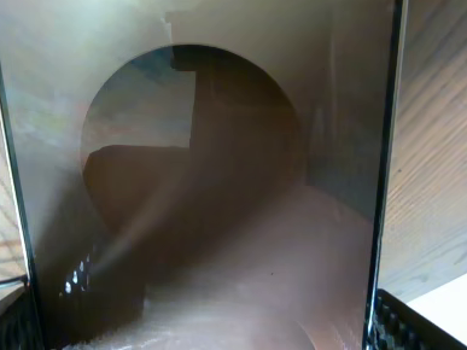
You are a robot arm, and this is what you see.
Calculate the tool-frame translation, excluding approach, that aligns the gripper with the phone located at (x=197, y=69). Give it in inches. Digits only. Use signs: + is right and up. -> (-0.1, 2.2)
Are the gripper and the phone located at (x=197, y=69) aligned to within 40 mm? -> no
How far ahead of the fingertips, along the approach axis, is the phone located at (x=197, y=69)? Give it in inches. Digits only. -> 0.4
